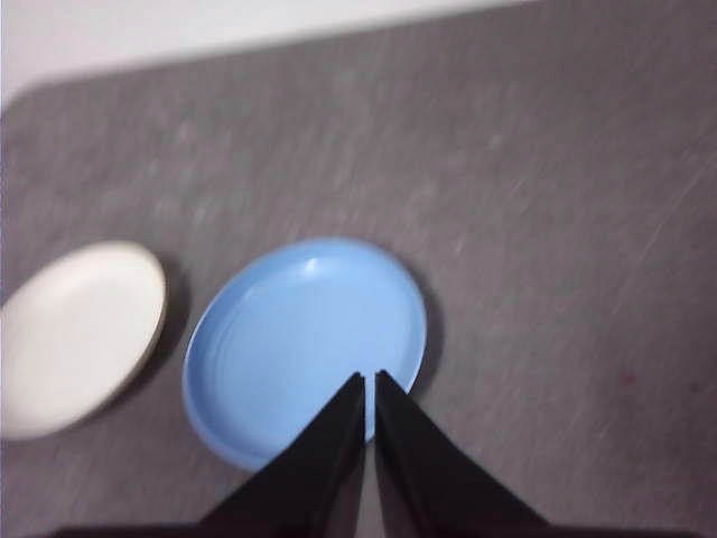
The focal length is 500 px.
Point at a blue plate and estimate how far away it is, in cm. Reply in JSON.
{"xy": [319, 311], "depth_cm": 43.6}
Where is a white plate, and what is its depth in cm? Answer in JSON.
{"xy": [83, 322], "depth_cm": 50.7}
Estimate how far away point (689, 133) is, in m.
0.45
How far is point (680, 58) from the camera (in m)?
0.51
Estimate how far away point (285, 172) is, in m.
0.57
